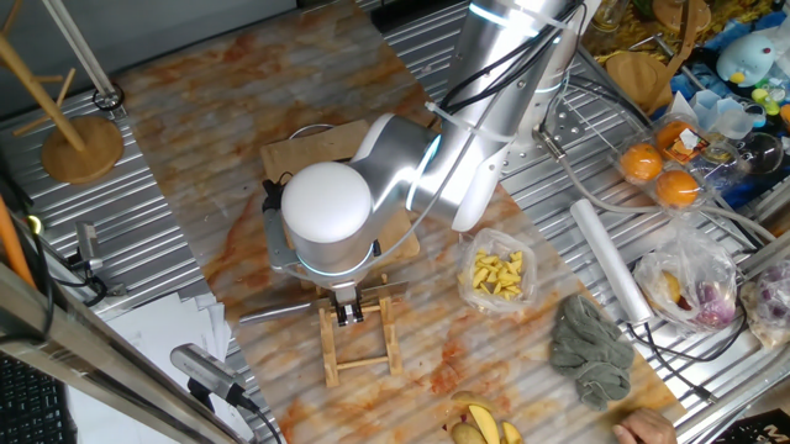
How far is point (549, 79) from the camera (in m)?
1.06
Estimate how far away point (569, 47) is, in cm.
99.3
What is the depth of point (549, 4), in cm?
55.0
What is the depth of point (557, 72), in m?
1.04
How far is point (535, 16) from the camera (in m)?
0.55
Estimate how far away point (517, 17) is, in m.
0.55
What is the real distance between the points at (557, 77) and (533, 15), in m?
0.54
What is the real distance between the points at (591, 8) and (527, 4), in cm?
41.3
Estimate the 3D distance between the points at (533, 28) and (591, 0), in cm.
39.5
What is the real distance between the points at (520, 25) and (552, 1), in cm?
3.6
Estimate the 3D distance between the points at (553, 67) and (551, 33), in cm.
48.4
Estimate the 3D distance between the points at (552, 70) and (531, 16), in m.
0.51
